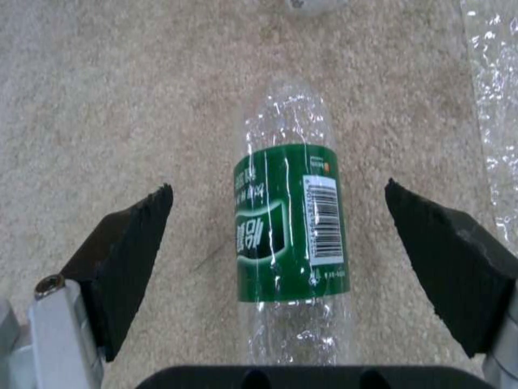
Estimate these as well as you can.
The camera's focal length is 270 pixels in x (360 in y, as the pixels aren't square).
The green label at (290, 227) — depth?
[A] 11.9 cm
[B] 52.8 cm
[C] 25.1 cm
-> A
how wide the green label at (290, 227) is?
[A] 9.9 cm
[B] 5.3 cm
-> B
